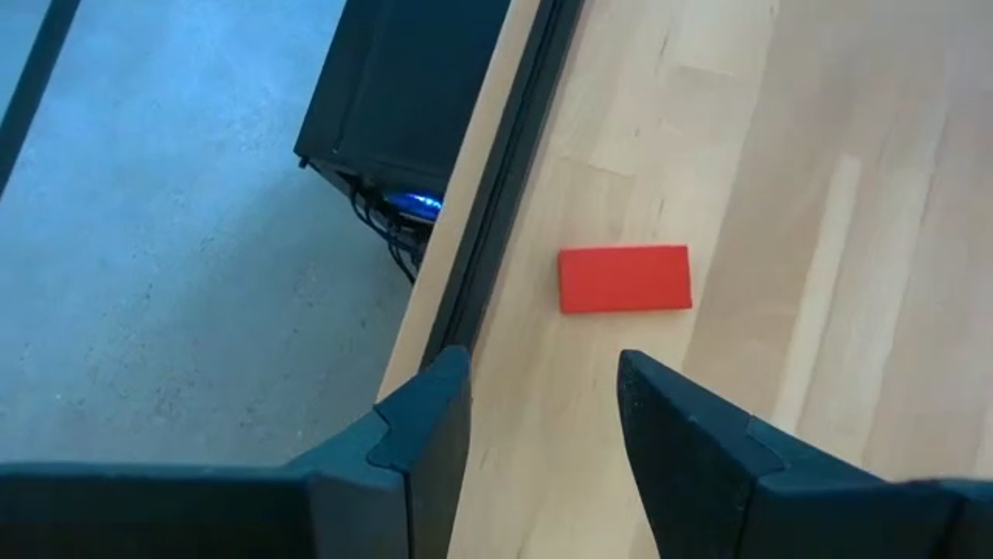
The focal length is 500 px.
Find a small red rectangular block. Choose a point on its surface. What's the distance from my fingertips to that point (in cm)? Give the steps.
Where the fingertips would meet: pixel (548, 373), depth ≈ 11.0 cm
Small red rectangular block: pixel (615, 278), depth ≈ 23.5 cm
Ahead = object depth - fingertip depth = 23.5 - 11.0 = 12.5 cm
Right of the fingertips ≈ 4.3 cm
Down from the fingertips ≈ -2.2 cm
Distance = √(ahead² + right² + down²) = √(12.5² + 4.3² + (-2.2)²) = 13.4 cm
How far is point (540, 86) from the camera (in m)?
0.250
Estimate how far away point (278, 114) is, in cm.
114.6
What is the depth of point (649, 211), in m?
0.252
